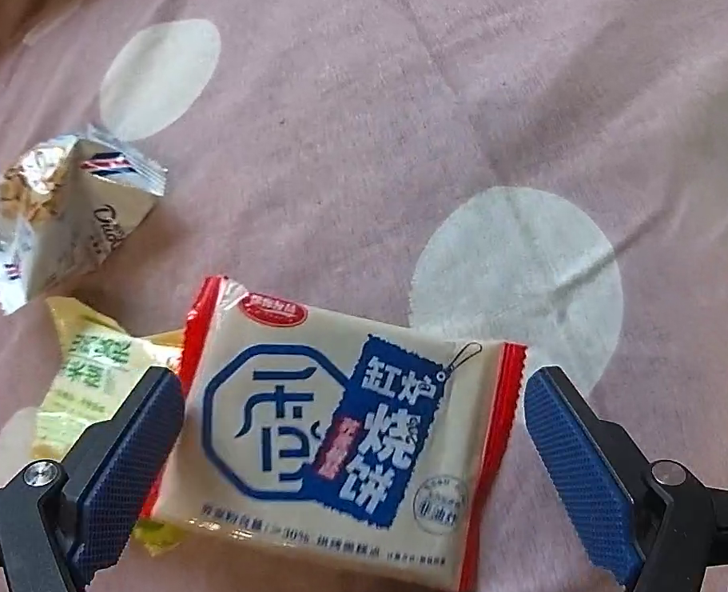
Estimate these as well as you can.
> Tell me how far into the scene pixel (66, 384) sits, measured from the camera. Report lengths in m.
~0.139 m
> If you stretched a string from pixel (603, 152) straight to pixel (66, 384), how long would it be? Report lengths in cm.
~19.3 cm
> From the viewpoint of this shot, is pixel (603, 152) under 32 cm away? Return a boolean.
True
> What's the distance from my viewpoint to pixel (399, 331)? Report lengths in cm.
~13.3 cm
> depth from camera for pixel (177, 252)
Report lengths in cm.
~17.4 cm
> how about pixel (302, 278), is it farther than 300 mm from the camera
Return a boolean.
False
